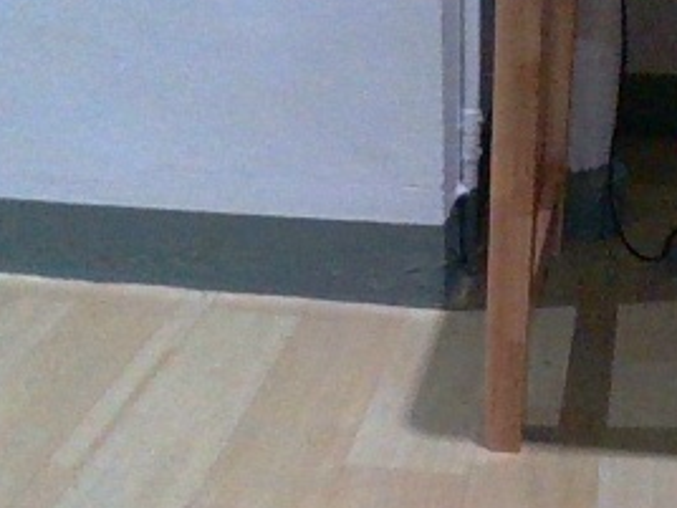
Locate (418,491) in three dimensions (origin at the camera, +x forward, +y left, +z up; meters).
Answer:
(0.924, -0.073, -0.220)

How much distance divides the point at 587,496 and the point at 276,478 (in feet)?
0.958

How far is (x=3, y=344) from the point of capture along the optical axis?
1.210m

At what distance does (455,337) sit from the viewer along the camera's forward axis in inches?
45.98

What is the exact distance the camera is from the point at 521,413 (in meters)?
0.949

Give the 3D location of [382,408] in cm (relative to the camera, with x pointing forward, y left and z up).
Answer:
(104.6, -4.6, -16.0)

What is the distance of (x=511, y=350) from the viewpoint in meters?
0.922

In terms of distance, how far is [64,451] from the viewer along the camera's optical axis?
1.016 m

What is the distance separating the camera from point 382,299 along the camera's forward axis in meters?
1.216

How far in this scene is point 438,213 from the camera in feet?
3.774

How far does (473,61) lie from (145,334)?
19.09 inches

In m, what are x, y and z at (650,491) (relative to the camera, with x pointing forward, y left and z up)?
(0.898, -0.290, -0.221)

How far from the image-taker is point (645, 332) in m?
1.162

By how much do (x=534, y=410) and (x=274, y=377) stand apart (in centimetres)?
28.3

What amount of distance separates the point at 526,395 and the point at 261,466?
10.32 inches

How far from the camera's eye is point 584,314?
120.8 centimetres
